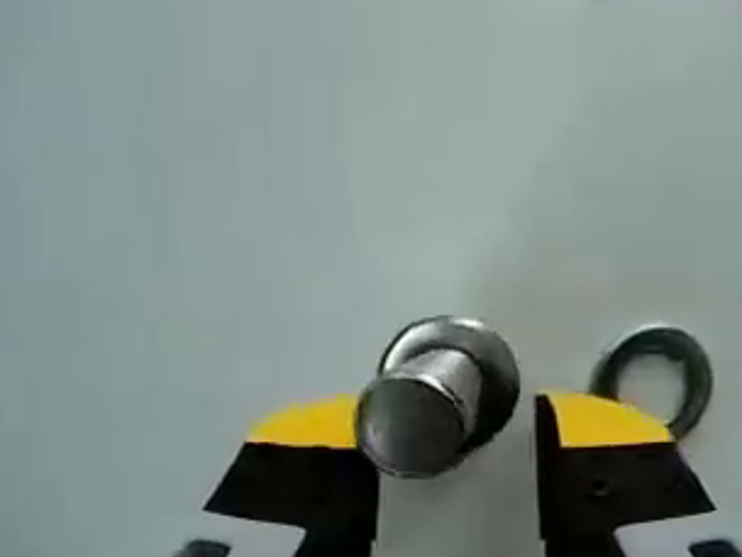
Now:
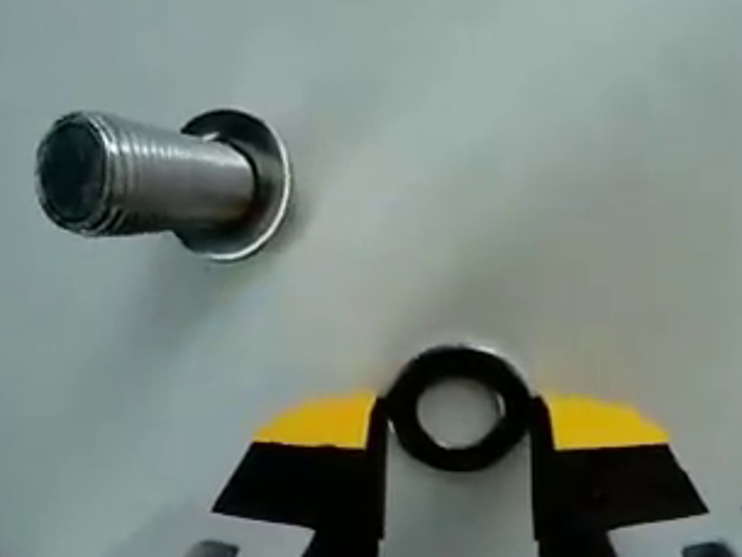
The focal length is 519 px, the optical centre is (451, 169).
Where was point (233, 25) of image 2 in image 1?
[392, 235]
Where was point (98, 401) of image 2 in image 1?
out of view
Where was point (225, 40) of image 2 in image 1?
[389, 250]
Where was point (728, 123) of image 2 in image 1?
out of view
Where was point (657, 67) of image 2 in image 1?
out of view
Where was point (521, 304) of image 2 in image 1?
[712, 397]
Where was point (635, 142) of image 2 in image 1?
out of view
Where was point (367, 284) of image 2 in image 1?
hidden
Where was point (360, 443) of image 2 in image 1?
on the gripper
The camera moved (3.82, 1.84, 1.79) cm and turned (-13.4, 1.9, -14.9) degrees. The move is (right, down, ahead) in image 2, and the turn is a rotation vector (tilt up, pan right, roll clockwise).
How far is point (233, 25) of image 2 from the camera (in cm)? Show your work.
In image 1: (392, 235)
Lens distortion: too large to triangulate
Estimated depth ≈ 12.9 cm
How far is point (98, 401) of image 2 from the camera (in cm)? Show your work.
In image 1: out of view, so can't triangulate
Estimated depth ≈ 12.2 cm
